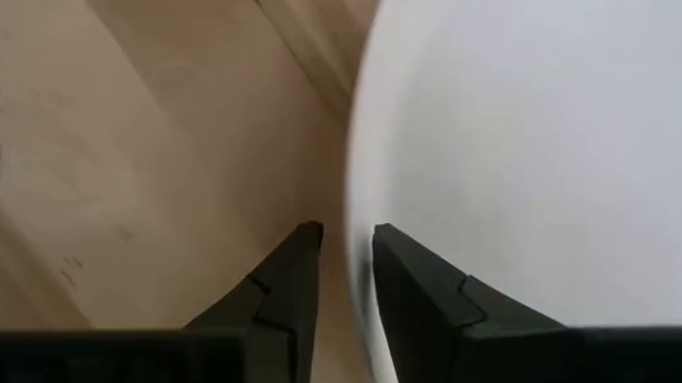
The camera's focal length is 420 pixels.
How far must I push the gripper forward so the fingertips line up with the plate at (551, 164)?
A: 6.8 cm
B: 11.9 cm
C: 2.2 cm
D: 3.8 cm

C

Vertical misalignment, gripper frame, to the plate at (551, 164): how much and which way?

Up by 1.6 cm

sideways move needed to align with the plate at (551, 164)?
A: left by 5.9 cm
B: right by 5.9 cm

B

